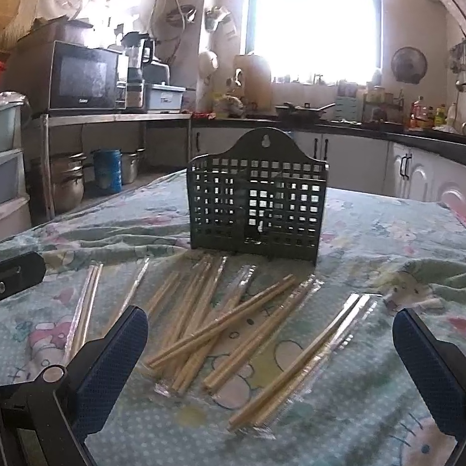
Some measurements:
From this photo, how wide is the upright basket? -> about 17.5 centimeters
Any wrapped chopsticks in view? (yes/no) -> yes
